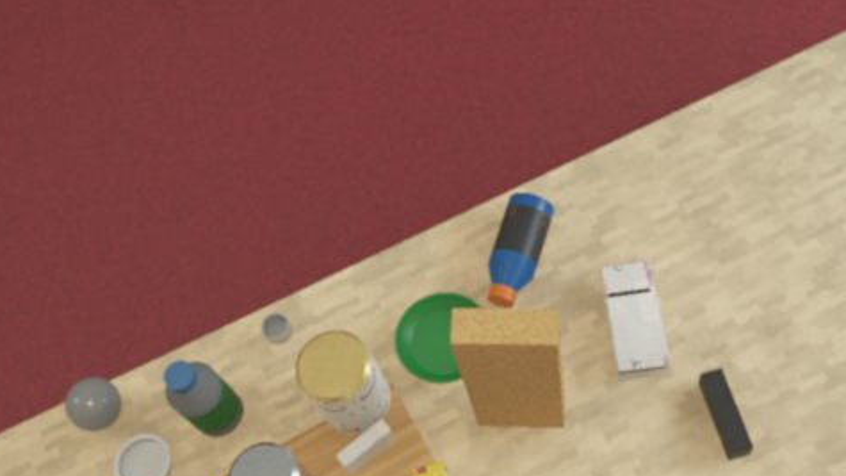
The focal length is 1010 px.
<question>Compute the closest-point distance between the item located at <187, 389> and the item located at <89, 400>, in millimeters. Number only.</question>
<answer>71</answer>
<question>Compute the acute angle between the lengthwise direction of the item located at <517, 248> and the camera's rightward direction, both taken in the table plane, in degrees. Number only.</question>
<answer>71</answer>
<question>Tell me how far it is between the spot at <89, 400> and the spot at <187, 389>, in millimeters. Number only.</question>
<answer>138</answer>
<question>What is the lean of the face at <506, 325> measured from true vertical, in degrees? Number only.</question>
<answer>90</answer>
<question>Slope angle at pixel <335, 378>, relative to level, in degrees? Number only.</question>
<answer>0</answer>
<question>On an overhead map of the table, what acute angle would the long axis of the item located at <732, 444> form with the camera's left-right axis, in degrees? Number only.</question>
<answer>76</answer>
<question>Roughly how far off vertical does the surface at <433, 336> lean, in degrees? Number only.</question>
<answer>90</answer>
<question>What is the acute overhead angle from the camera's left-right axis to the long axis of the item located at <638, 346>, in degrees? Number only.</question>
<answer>85</answer>
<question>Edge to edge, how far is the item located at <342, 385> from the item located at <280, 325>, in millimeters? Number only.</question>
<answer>69</answer>
